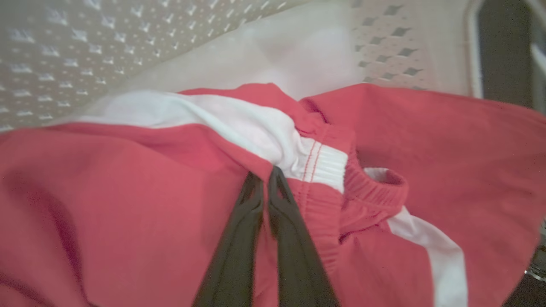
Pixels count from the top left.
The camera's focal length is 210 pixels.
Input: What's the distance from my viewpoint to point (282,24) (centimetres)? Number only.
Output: 13.5
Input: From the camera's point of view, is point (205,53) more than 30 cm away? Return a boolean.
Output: false
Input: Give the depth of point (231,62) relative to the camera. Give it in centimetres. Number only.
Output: 13.7
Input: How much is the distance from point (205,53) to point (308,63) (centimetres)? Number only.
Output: 6.9
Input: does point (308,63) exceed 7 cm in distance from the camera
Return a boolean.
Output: true
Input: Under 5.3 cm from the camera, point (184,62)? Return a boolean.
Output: false
